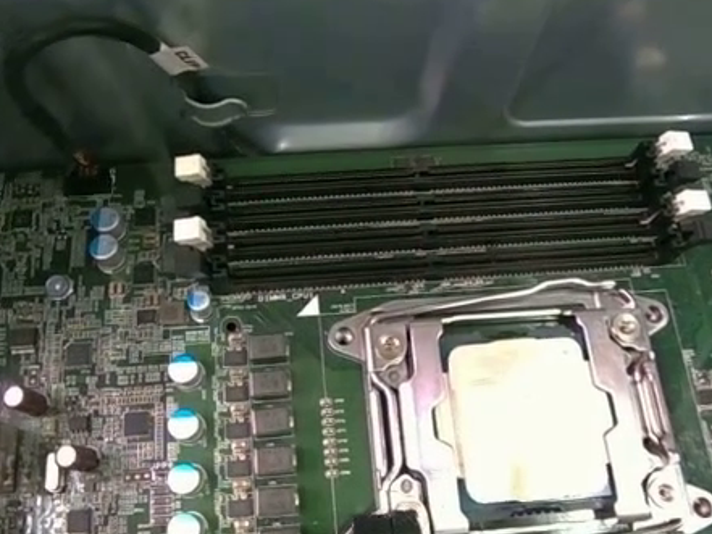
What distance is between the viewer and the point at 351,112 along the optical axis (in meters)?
0.198

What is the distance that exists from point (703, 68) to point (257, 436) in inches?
6.55

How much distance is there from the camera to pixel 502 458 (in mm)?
167

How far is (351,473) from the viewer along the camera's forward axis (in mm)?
171

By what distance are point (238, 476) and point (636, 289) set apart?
0.131 metres

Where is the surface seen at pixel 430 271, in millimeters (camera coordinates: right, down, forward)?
(22, 2, 193)

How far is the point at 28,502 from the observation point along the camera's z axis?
162mm

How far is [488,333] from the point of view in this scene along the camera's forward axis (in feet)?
0.614

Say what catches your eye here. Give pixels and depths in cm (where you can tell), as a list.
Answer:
- cpu cover [638,415]: 17.6 cm
- thin wire lever [514,291]

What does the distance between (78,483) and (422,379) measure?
3.77 inches

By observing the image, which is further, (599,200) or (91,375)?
(599,200)

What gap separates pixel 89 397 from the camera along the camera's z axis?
0.570ft

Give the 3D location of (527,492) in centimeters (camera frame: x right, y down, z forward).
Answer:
(4.4, 5.9, 16.4)

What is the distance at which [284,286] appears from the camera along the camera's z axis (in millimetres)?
187

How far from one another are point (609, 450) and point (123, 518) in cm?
13.0

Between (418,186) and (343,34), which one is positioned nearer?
(343,34)

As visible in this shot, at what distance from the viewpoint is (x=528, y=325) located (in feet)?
0.617

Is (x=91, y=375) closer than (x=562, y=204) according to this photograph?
Yes
